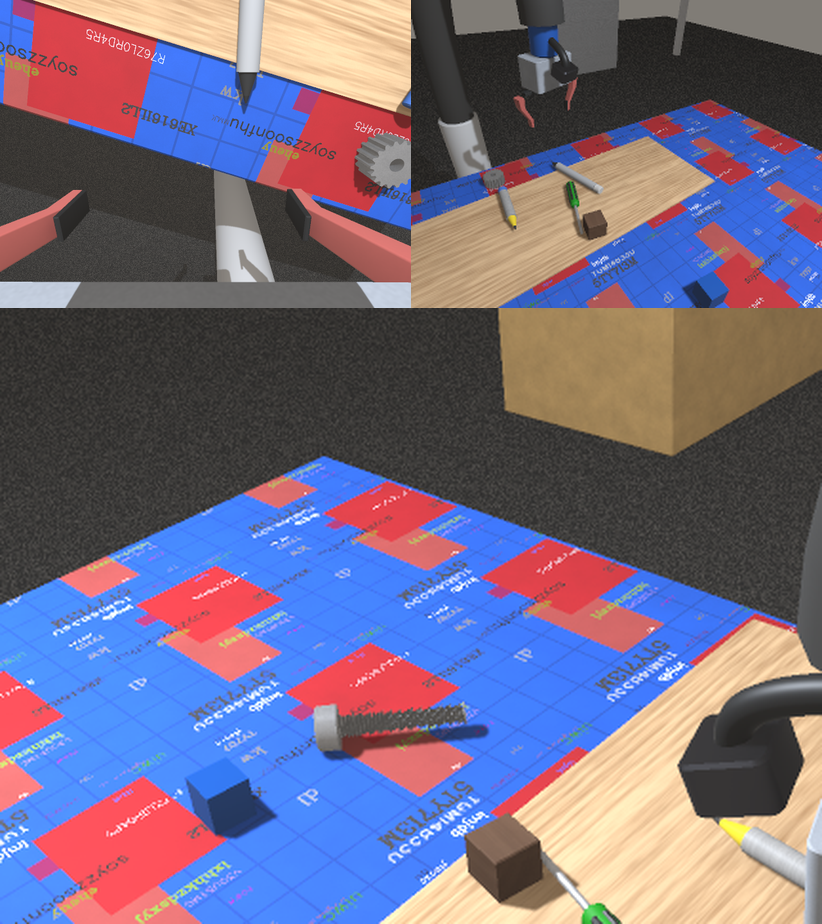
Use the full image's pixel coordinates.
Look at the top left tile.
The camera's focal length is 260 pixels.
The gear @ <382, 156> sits 18cm from the camera.
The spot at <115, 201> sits 98cm from the camera.
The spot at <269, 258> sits 106cm from the camera.
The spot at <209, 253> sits 105cm from the camera.
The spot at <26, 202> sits 98cm from the camera.
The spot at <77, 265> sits 109cm from the camera.
